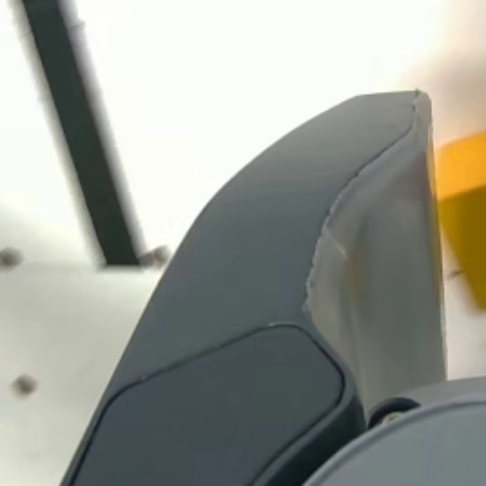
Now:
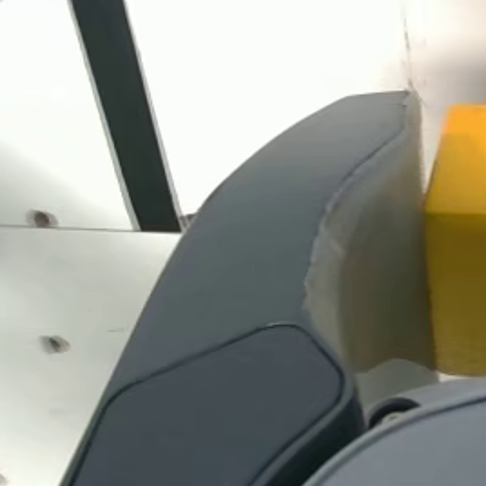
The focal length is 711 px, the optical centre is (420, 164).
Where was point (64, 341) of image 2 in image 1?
[33, 382]
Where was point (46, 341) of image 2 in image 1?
[16, 384]
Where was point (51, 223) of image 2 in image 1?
[16, 263]
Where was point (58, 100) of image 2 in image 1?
[21, 138]
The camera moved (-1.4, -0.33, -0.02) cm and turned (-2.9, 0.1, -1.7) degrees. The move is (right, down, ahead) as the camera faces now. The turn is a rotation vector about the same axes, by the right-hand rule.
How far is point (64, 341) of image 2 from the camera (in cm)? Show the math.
In image 1: (33, 382)
Lens distortion: too large to triangulate
Depth by eye ≈ 31.0 cm
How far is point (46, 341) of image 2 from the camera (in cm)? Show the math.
In image 1: (16, 384)
Lens distortion: too large to triangulate
Depth by eye ≈ 31.1 cm
